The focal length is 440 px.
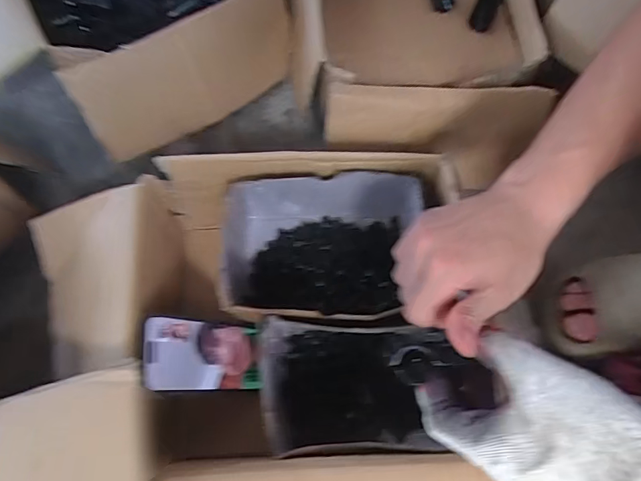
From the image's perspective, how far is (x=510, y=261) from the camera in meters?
0.310

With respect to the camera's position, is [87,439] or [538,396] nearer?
[538,396]

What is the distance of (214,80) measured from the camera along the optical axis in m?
0.631

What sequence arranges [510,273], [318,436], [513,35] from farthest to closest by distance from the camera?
[513,35]
[318,436]
[510,273]

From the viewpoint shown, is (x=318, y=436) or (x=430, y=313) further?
(x=318, y=436)

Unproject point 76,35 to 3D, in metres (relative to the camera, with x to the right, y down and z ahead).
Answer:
(-0.323, -0.270, 0.587)

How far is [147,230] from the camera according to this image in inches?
18.72

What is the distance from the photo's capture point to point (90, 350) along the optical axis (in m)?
0.401

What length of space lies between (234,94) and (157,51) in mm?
126

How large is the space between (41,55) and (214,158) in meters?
0.273

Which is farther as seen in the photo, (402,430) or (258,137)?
(258,137)

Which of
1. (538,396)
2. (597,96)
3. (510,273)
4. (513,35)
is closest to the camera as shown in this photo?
(538,396)

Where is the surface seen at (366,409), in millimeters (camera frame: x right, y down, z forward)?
(48, 178, 468)

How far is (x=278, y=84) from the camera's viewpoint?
2.230 feet

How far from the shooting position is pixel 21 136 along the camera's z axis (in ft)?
2.046

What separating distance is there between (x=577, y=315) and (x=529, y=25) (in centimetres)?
37.7

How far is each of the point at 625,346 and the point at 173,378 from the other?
1.536ft

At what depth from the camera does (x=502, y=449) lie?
274mm

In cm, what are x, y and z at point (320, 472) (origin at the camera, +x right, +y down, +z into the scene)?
(0.0, 18.0, 34.4)

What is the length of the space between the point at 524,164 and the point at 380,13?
0.398 meters

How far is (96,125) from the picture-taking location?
22.96 inches

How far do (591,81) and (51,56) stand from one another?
23.00 inches

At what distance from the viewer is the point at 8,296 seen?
525 mm
